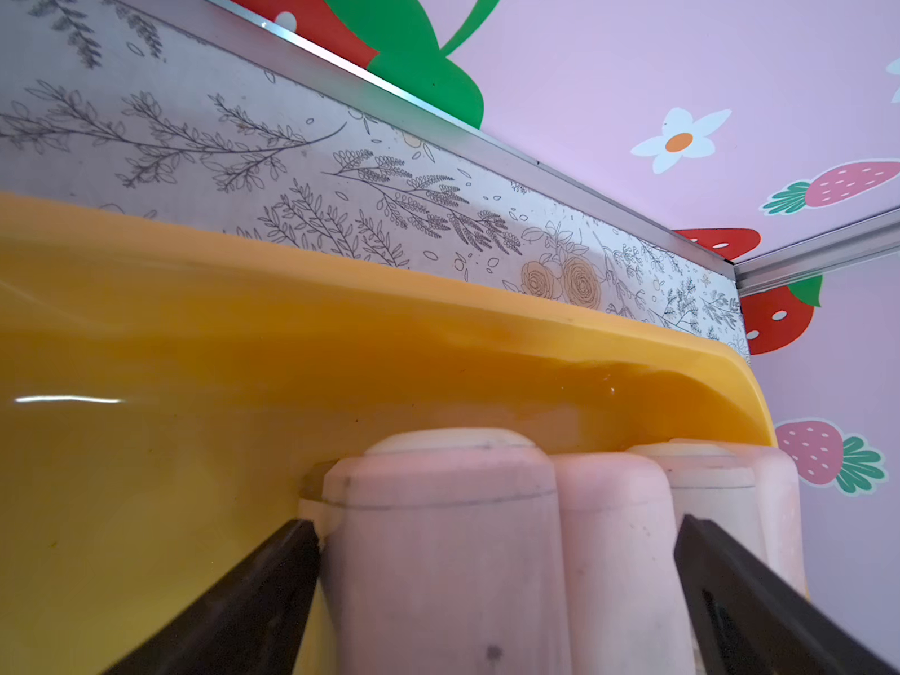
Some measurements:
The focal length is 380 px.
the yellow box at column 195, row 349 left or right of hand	Left
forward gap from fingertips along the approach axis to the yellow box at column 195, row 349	3.0 centimeters
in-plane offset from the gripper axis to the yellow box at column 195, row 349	8.6 centimeters left, 3.5 centimeters up
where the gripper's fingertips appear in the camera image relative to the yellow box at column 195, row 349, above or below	Below
